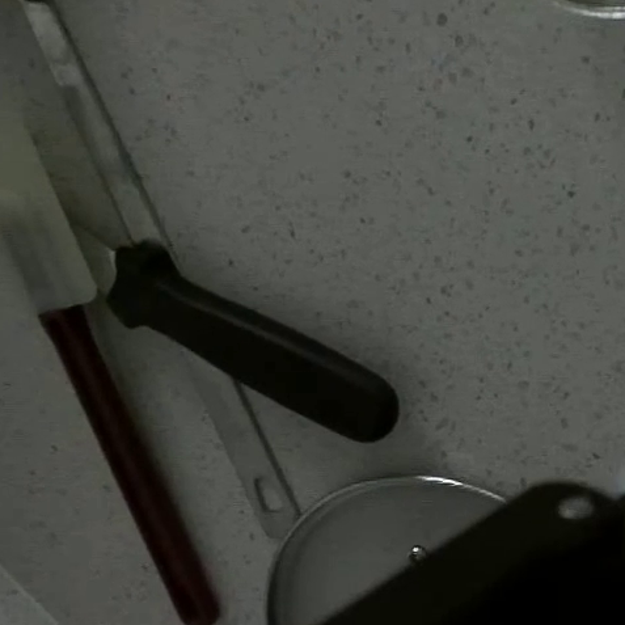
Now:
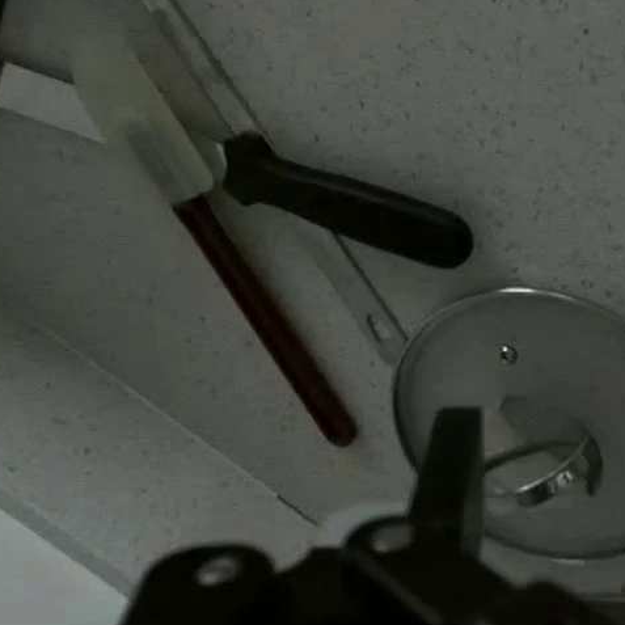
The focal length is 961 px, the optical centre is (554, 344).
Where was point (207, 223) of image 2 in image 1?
[79, 339]
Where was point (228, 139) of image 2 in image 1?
[123, 246]
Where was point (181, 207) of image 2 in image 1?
[51, 316]
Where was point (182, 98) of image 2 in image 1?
[78, 191]
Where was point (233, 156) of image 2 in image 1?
[125, 267]
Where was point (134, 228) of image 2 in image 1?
out of view
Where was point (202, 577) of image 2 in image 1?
on the gripper
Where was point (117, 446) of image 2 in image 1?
out of view
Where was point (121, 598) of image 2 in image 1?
out of view
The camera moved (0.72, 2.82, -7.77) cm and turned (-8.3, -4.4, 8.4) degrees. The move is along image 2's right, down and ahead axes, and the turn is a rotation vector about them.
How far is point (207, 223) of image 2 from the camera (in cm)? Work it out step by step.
Match in image 1: (79, 339)
Lens distortion: small
With the camera's turn undone = (79, 339) rotated by (8.3, 4.4, -8.4) degrees = (159, 264)
Shift in x = 159 − 207 = -48 px
Pixels from centre = 159 − 554 = -395 px
Depth = (focal length × move right − pixels from centre × move ahead) / shift = (961 × 0.72 − (-395) × (-7.77)) / (-48) = (691.92 − 3069.15) / (-48) = -2377.23 / (-48) = 49.5 cm
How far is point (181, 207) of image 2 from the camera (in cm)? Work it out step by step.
Match in image 1: (51, 316)
Lens distortion: small
With the camera's turn undone = (51, 316) rotated by (8.3, 4.4, -8.4) degrees = (129, 246)
Shift in x = 129 − 181 = -52 px
Pixels from centre = 129 − 554 = -425 px
Depth = (focal length × move right − pixels from centre × move ahead) / shift = (961 × 0.72 − (-425) × (-7.77)) / (-52) = (691.92 − 3302.25) / (-52) = -2610.33 / (-52) = 50.2 cm
